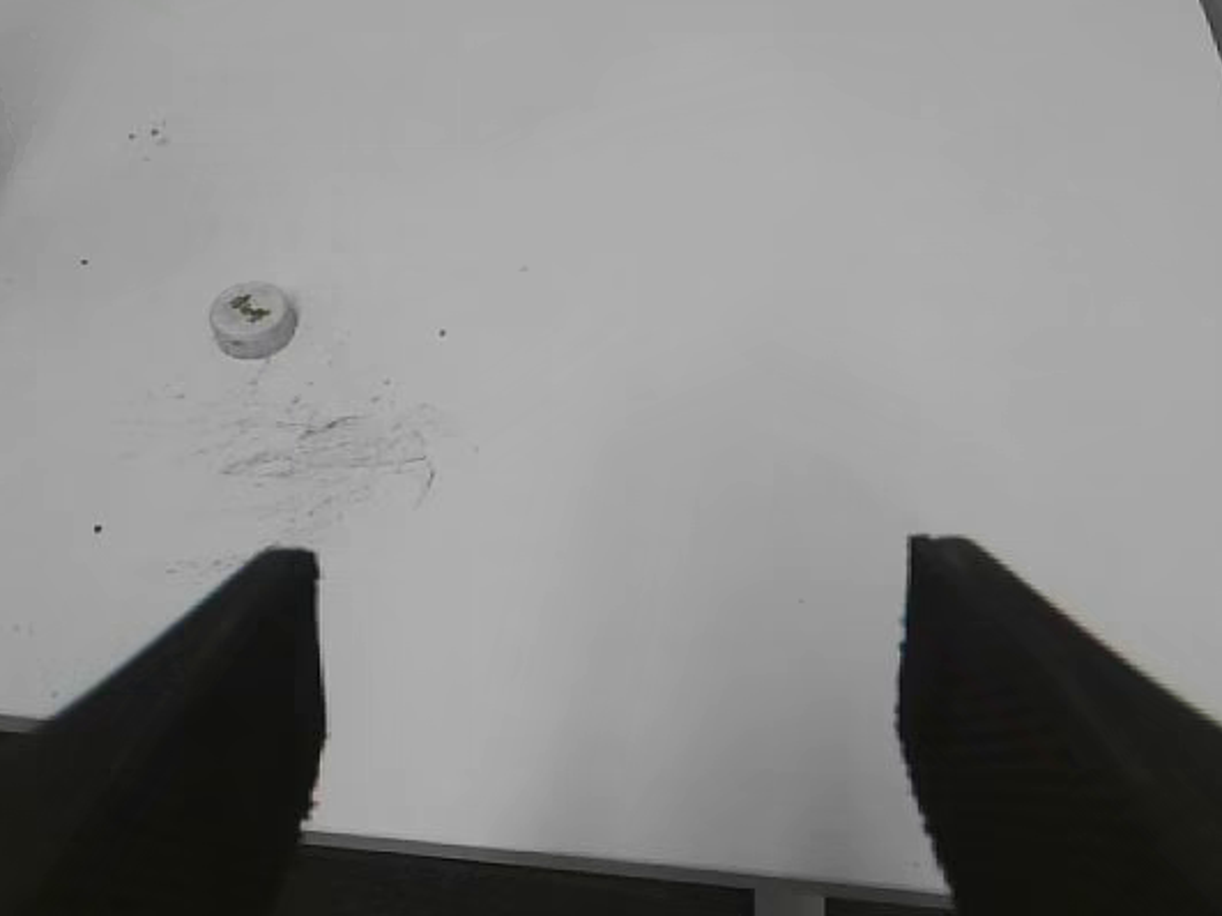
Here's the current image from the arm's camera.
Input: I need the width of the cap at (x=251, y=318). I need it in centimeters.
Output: 3 cm.
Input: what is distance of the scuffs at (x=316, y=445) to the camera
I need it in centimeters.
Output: 41 cm.
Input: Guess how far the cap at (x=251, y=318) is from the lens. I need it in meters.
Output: 0.42 m.
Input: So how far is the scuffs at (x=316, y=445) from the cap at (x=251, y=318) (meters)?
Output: 0.06 m.
